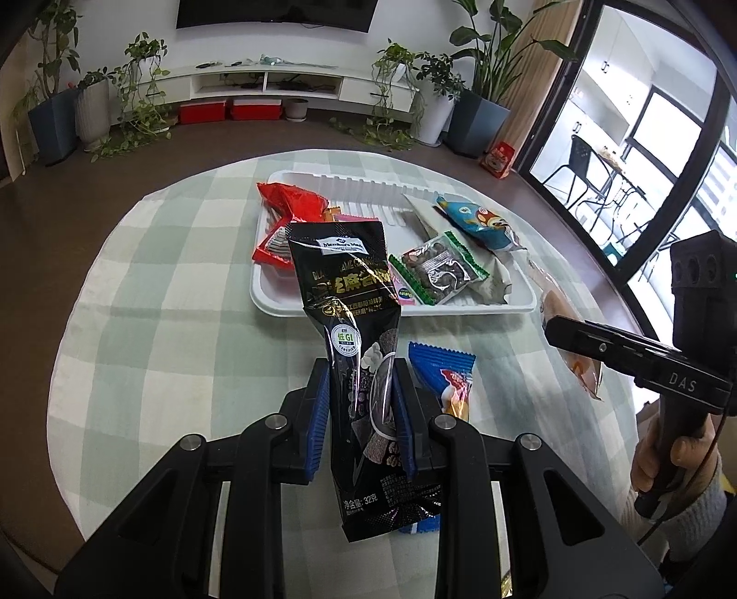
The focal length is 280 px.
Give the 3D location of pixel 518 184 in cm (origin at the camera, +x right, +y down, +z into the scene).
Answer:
(148.8, -104.9, 223.9)

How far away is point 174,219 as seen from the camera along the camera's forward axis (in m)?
0.261

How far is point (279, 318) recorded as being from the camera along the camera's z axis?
223 mm

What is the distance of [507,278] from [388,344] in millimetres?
195

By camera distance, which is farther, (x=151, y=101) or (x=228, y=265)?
(x=151, y=101)

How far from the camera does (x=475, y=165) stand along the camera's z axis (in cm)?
216.0

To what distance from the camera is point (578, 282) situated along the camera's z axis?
1.305ft

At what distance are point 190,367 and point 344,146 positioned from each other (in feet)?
5.793

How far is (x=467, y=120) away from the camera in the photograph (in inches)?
76.19

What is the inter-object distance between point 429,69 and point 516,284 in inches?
88.58

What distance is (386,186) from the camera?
1.129 feet

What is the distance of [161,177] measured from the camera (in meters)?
1.065

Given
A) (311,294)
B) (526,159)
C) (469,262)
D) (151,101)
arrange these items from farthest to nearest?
(526,159) → (151,101) → (469,262) → (311,294)

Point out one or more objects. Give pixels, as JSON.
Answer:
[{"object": "pink packet", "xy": [405, 297]}]

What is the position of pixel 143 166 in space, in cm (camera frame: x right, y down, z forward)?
(-116.8, -70.4, 109.1)

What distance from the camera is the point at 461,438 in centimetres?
6.7

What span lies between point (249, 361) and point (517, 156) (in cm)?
312.1

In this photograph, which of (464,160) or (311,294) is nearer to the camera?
(311,294)
